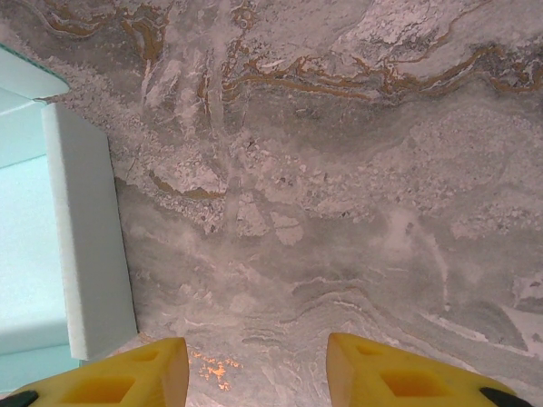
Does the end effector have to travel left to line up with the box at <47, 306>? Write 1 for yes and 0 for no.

1

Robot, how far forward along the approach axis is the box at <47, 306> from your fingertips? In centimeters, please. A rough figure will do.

7

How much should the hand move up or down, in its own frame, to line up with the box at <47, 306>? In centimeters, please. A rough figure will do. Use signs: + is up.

-5

